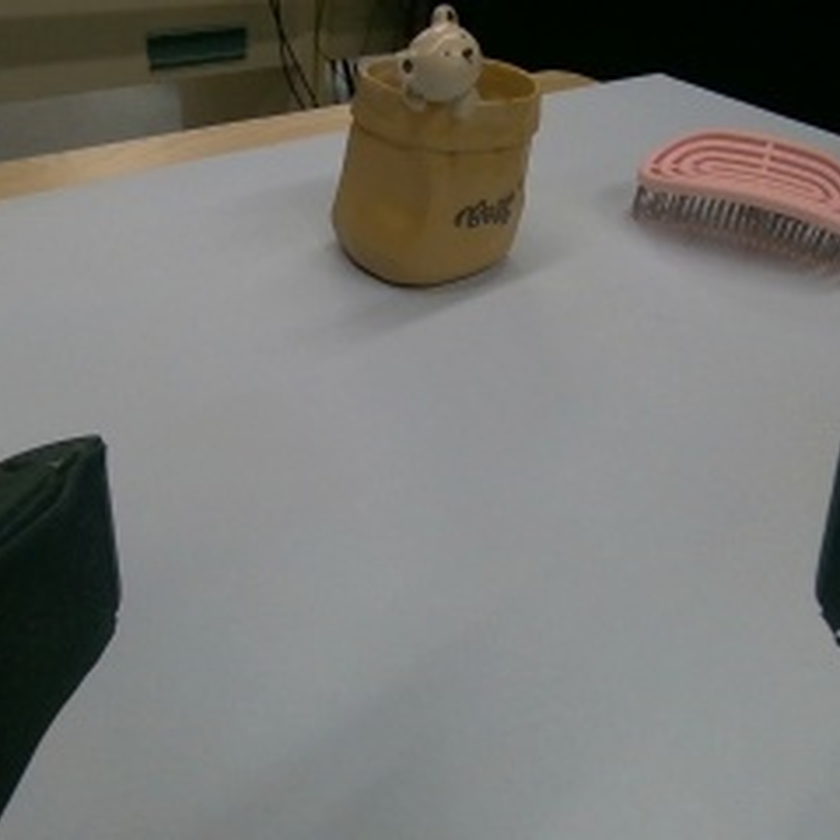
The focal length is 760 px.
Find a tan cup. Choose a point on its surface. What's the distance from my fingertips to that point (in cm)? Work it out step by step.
Where the fingertips would meet: at (450, 470), depth ≈ 11.4 cm
Tan cup: at (428, 201), depth ≈ 30.1 cm
Forward = object depth - fingertip depth = 30.1 - 11.4 = 18.7 cm
Right of the fingertips ≈ 0.7 cm
Down from the fingertips ≈ -9.4 cm
Straight-line distance = √(forward² + right² + down²) = √(18.7² + 0.7² + (-9.4)²) = 20.9 cm
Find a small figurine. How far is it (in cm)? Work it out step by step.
Pixel: (439, 61)
Edge pixels: (404, 52), (480, 65)
Span in pixels = √((480 - 404)² + (65 - 52)²) = 77 px
True span ≈ 2.7 cm
Depth = focal length × true span / span in pixels = 760 × 2.7 / 77 = 26.6 cm
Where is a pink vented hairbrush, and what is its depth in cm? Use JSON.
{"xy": [747, 187], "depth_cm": 37.4}
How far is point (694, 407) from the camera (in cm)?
28.0
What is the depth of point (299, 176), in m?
0.413
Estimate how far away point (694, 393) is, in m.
0.288
